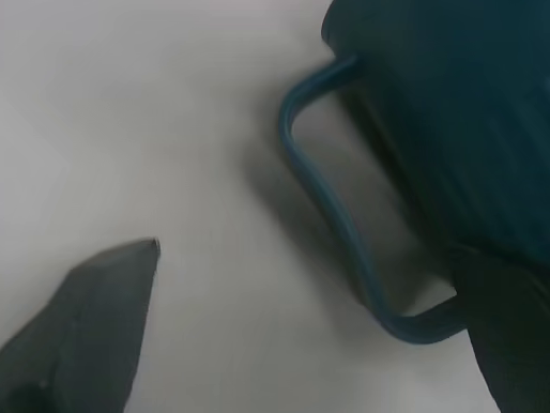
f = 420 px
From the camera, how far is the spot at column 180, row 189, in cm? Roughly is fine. 10cm
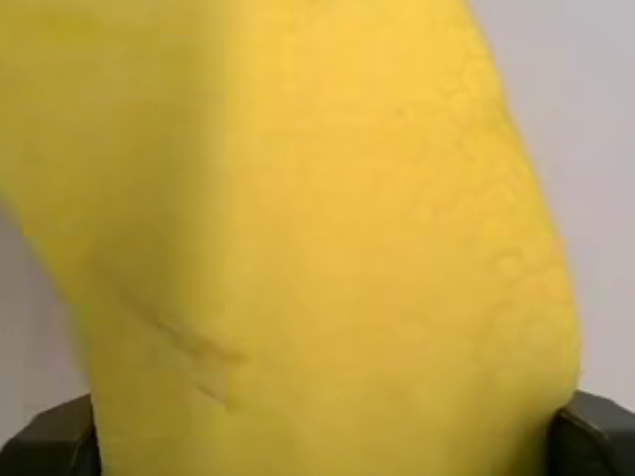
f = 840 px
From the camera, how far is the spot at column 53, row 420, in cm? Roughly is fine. 7cm
